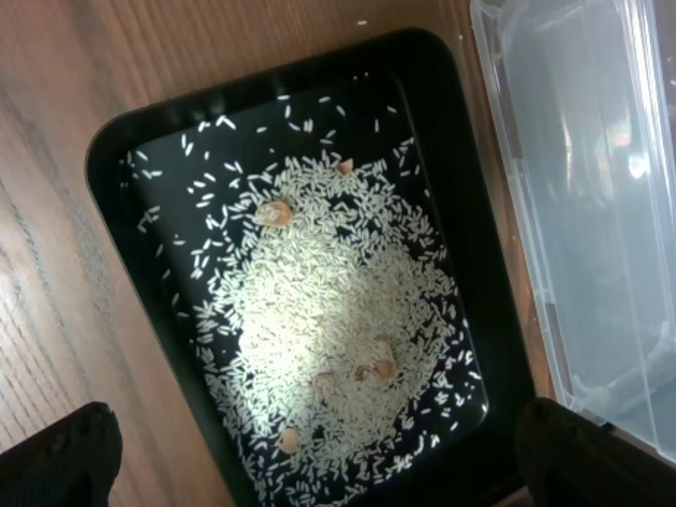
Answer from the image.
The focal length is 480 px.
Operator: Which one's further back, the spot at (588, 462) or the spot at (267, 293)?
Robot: spot at (267, 293)
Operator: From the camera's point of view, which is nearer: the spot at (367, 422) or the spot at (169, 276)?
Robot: spot at (169, 276)
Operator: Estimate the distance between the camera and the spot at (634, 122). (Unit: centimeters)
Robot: 34.7
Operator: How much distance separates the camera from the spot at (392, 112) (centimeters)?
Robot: 28.3
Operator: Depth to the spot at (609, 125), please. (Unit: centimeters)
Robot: 33.8
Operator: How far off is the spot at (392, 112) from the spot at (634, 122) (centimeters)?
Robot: 18.9
